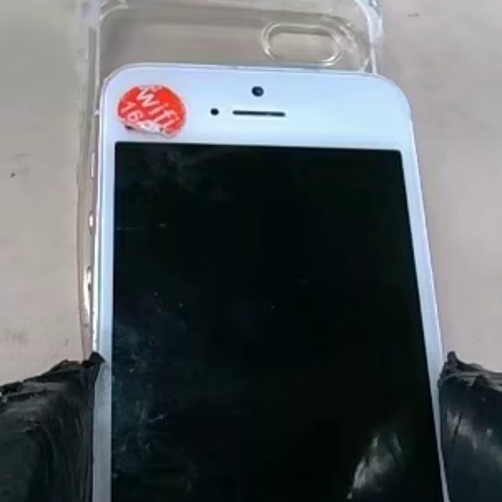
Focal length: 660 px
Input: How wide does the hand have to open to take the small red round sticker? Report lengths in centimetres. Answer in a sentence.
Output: The estimated width of the small red round sticker is 1.2 centimetres.
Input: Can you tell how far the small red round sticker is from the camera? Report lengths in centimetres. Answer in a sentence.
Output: The z-distance from the camera to the small red round sticker is 11.8 centimetres.
